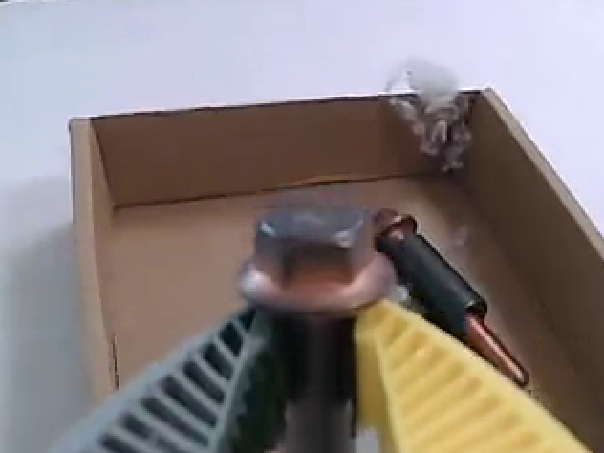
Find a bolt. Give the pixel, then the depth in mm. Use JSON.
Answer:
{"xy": [312, 257], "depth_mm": 114}

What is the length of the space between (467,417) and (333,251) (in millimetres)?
28

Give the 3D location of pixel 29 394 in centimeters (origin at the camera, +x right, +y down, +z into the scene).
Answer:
(-8.2, 5.0, 27.2)

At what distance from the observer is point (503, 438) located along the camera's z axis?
0.094 metres

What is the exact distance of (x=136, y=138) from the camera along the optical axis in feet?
1.038

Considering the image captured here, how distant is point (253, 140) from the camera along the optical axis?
33.3 centimetres

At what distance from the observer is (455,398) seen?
3.95 inches

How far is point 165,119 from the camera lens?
315 millimetres

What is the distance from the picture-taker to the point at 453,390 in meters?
0.101

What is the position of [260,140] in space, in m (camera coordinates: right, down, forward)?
(-0.016, -0.033, 0.334)

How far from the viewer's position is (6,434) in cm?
26.0

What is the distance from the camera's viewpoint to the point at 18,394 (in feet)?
0.888
